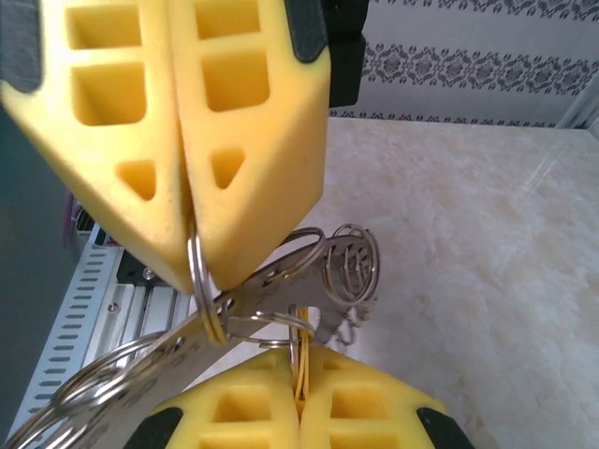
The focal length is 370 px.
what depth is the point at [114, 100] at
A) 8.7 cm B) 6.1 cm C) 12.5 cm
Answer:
B)
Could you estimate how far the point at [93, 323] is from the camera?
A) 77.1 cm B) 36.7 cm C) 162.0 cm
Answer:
B)
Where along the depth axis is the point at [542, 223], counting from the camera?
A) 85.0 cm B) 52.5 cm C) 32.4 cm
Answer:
B)
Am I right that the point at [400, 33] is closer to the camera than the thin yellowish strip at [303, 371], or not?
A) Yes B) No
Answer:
B)
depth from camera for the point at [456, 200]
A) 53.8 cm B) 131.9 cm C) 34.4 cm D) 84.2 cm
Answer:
A)
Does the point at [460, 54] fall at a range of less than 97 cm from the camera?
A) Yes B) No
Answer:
A)
